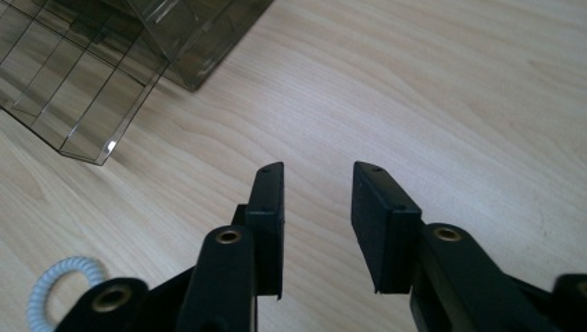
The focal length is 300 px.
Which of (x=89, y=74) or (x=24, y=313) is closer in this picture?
(x=24, y=313)

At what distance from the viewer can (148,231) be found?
0.214 meters

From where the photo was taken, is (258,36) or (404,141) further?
(258,36)

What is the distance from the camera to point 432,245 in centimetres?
6.6

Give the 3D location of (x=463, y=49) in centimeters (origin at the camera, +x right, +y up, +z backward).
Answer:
(13.6, 9.3, -23.8)

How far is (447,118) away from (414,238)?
176 millimetres

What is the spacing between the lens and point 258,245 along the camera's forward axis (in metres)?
0.075

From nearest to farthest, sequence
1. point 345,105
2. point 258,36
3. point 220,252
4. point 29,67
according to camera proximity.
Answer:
point 220,252 < point 345,105 < point 258,36 < point 29,67

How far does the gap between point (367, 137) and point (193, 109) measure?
0.141 metres

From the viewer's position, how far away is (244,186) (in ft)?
0.715

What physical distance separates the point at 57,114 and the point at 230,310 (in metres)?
0.299

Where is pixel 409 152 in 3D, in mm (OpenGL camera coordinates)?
(82, 9, -213)

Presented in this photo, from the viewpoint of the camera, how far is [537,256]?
180 mm

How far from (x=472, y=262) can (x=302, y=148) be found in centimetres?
16.9

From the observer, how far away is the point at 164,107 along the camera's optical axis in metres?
0.251

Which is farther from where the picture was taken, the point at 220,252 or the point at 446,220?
the point at 446,220

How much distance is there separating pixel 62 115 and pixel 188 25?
14.8cm

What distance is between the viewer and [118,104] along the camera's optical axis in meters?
0.258

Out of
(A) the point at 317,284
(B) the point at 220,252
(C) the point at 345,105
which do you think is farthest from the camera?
(C) the point at 345,105

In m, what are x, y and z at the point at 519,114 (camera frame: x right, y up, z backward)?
(0.162, 0.037, -0.214)

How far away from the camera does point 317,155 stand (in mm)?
220

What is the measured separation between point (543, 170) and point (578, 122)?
0.152ft

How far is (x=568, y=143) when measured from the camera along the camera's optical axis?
20.3 cm
